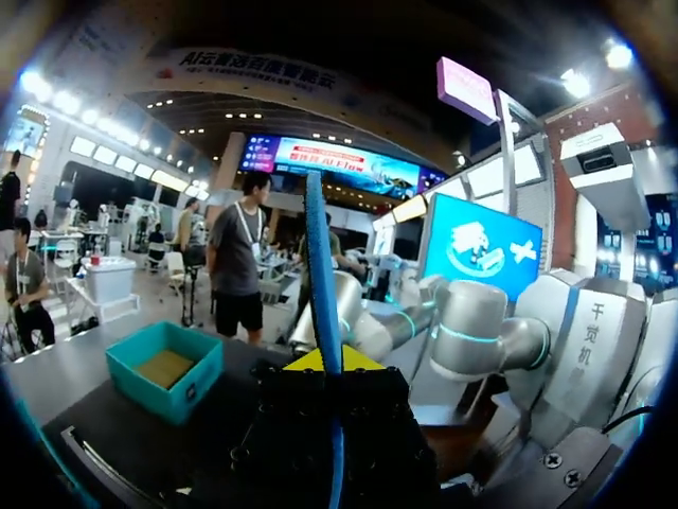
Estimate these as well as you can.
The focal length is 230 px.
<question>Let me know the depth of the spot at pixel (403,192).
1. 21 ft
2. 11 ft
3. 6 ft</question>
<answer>1</answer>
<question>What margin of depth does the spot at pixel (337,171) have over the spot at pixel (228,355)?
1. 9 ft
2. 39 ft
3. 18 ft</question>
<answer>3</answer>
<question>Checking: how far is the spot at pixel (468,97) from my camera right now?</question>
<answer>5 ft</answer>
